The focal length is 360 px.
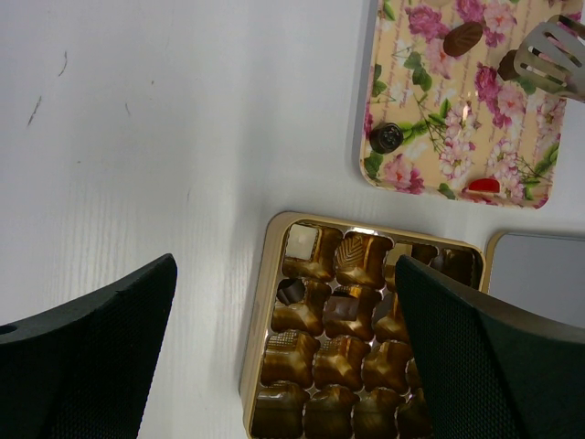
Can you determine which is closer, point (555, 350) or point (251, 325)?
point (555, 350)

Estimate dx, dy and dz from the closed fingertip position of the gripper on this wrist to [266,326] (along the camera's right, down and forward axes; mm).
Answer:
(-16, 58, 109)

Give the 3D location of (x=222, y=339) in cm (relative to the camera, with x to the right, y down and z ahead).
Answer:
(-6.2, 10.3, 31.2)

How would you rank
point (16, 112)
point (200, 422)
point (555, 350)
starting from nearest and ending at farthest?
point (555, 350)
point (16, 112)
point (200, 422)

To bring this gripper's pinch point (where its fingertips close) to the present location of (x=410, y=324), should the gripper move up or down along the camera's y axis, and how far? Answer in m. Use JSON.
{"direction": "down", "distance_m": 0.019}

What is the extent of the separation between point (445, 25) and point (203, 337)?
1.171 ft

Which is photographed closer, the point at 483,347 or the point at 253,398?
the point at 483,347

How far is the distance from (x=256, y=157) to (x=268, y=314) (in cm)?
12.9

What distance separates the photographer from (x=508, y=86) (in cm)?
35.1

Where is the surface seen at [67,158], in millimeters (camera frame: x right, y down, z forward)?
(-172, -48, 270)

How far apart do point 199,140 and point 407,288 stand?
0.217m

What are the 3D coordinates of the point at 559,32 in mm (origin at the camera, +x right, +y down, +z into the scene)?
(219, -156, 293)

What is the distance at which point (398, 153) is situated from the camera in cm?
33.1

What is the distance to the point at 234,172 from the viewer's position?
300mm

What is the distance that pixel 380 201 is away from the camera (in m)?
0.333

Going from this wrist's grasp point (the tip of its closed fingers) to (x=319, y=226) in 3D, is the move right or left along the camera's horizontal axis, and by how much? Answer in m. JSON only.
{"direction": "right", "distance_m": 0.024}

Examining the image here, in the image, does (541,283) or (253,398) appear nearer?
(253,398)

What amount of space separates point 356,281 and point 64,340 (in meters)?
0.247

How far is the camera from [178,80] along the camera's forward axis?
0.929ft

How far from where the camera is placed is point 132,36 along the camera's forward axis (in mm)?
272

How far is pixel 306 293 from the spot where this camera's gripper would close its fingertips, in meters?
0.149

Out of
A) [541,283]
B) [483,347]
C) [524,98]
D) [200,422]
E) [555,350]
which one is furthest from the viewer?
[541,283]

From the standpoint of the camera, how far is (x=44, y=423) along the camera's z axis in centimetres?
7.1

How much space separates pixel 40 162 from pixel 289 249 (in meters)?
0.200

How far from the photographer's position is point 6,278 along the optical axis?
26.8cm

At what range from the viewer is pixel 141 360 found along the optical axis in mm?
114

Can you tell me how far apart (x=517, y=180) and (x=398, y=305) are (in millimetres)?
186
